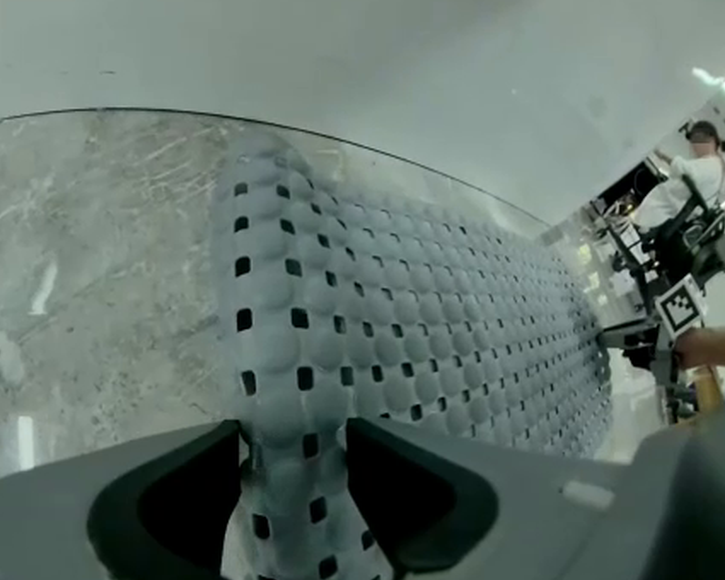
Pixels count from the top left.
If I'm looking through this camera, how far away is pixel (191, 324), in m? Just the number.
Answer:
0.114
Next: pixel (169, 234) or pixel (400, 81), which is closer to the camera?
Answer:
pixel (169, 234)
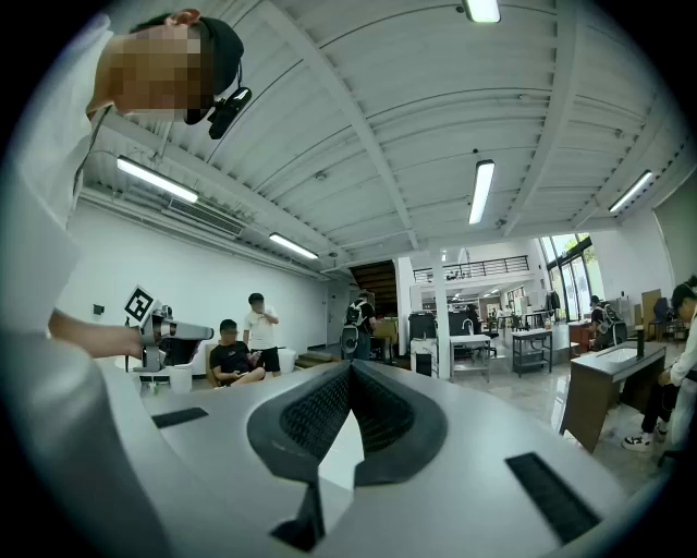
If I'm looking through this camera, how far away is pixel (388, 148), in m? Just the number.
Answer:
1.364
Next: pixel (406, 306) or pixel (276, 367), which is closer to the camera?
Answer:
pixel (276, 367)
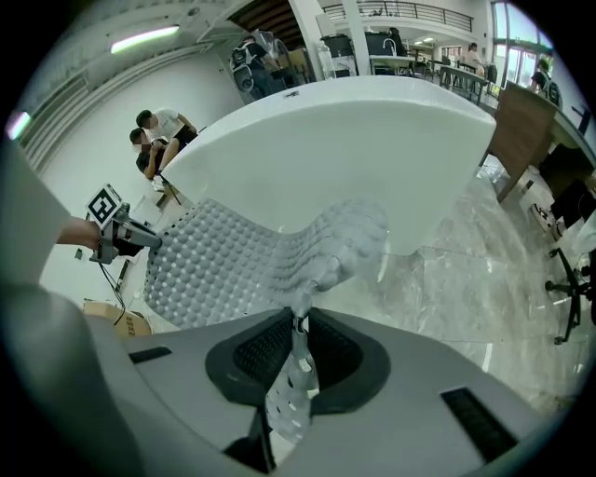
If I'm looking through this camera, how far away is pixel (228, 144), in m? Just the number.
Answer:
0.350
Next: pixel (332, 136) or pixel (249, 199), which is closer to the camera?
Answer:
pixel (332, 136)
